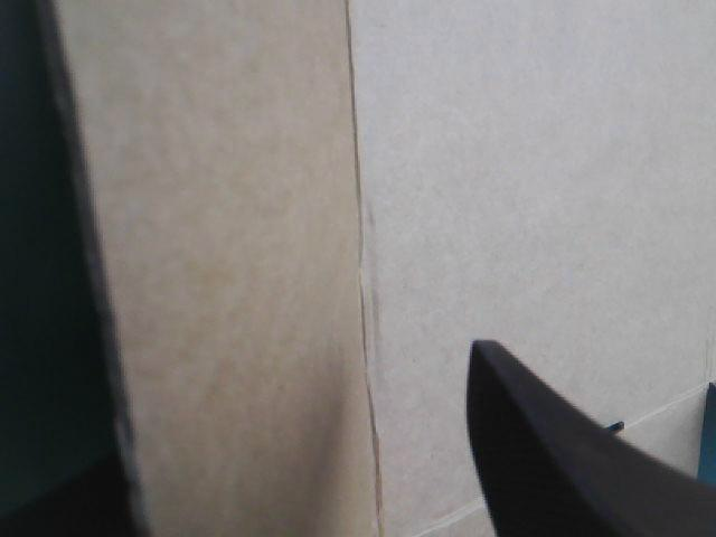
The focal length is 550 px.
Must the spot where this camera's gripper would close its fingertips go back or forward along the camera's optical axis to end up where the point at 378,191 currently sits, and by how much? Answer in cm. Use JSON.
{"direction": "forward", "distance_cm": 4.8}

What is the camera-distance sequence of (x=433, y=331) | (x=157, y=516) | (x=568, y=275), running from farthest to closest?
1. (x=568, y=275)
2. (x=433, y=331)
3. (x=157, y=516)

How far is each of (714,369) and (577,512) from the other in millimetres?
270

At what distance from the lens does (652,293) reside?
9.89 inches

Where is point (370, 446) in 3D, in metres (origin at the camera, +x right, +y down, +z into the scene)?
(0.006, 0.067, 0.179)

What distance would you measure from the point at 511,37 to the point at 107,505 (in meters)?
0.17

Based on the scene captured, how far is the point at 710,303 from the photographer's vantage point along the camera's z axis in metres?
0.28

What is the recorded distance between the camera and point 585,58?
0.20 meters

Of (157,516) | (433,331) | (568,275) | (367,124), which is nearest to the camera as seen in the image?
(157,516)

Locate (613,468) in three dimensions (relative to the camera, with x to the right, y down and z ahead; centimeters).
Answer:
(3.3, 2.9, 7.1)

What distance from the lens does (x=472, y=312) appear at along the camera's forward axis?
197 millimetres

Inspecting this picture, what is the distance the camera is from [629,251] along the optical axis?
0.24 metres

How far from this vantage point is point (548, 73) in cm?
19.5

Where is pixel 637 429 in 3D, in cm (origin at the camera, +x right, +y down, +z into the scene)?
(13.4, 8.9, 26.4)

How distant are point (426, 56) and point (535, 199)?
0.07 metres

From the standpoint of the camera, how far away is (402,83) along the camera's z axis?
0.545 ft

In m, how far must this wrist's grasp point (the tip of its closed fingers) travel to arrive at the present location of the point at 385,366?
0.06

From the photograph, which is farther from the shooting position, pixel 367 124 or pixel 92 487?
pixel 367 124

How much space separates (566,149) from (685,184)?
0.08 meters

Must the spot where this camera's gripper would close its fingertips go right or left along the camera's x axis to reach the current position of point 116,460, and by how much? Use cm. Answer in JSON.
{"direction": "left", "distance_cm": 3.4}

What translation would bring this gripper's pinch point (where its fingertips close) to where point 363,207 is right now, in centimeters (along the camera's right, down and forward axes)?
(0.1, -4.2, 4.6)

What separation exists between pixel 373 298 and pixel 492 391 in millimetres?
77

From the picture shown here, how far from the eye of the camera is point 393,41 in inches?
6.38

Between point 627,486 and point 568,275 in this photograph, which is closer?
point 627,486

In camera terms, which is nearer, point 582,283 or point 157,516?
point 157,516

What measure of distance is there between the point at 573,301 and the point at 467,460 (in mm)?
76

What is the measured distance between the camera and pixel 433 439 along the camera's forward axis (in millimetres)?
197
